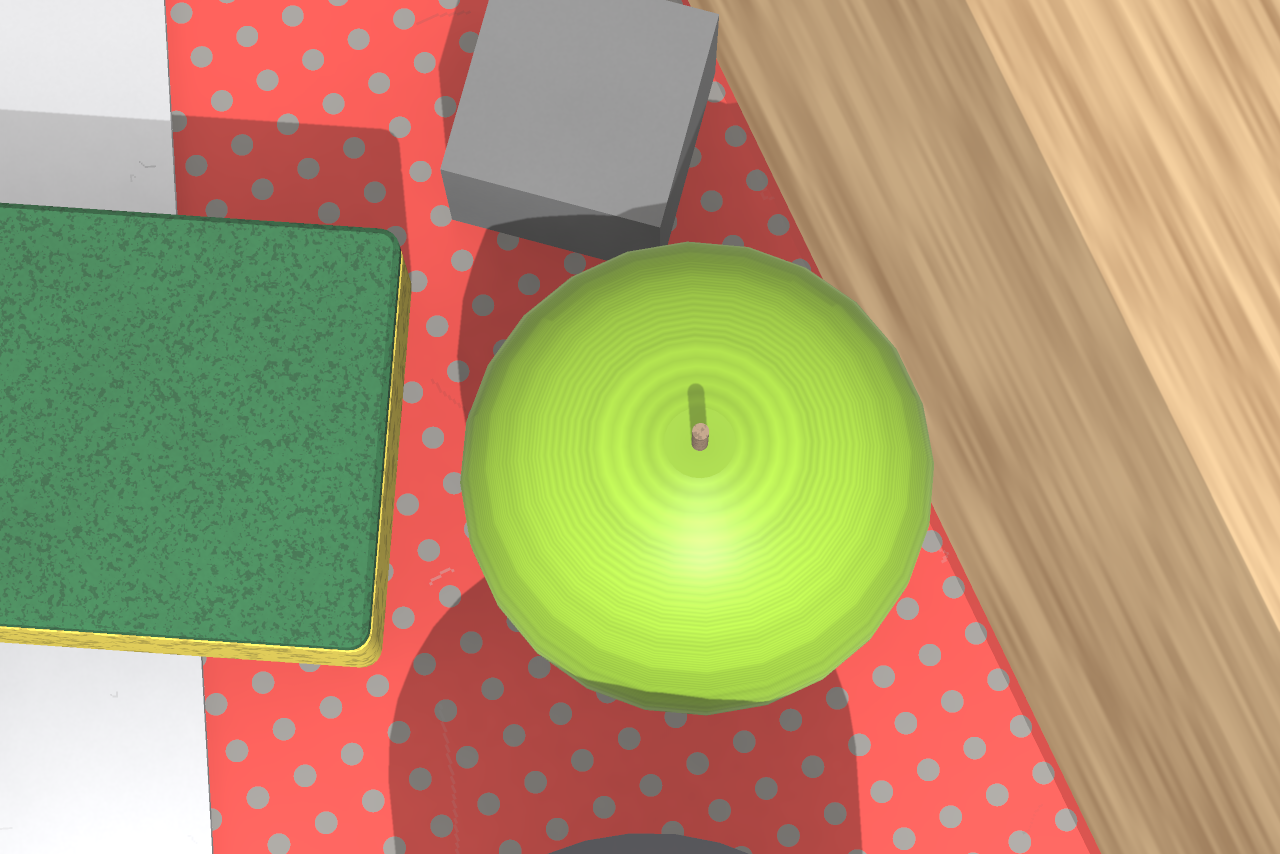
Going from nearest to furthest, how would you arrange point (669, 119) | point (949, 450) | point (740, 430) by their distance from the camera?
point (740, 430) → point (669, 119) → point (949, 450)

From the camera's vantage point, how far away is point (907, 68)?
52.42 inches

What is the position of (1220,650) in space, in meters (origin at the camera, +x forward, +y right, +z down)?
(1.296, 0.202, 0.078)

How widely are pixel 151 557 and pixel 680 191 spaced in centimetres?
11.1

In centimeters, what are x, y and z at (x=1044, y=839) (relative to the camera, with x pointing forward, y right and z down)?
(61.3, 6.7, 6.8)

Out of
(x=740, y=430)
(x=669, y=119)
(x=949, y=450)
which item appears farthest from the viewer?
(x=949, y=450)

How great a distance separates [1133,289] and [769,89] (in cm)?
14.8

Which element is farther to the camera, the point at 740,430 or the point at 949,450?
the point at 949,450

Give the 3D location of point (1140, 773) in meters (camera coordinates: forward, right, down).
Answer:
(1.289, 0.174, 0.120)

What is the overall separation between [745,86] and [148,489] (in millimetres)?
764

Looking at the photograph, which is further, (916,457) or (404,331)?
(404,331)

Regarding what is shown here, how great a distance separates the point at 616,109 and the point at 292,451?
0.247 ft

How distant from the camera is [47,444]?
58.8 centimetres

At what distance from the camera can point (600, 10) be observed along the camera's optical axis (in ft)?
1.965

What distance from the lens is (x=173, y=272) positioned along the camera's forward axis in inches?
23.34

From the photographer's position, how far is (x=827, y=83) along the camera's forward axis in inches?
52.38

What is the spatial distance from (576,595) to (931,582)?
0.271 ft

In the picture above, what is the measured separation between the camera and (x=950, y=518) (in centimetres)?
130.4

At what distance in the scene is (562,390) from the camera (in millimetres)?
562

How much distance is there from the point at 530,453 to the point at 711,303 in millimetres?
36

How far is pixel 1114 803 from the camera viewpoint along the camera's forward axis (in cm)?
128.8

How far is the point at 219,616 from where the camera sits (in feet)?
1.915
